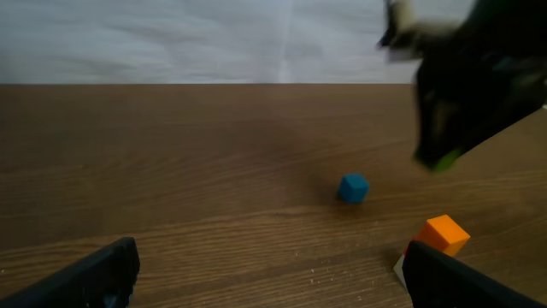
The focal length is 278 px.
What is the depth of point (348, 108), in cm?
60.4
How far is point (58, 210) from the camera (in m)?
0.30
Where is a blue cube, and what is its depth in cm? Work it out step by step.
Pixel: (352, 188)
Edge pixels: (353, 173), (353, 203)
Apparent size = 203 - 173 = 30 px
Physical size: about 3.8 cm
Depth = focal length * physical size / apparent size = 278 * 3.8 / 30 = 35.2 cm
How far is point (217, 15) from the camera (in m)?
0.54
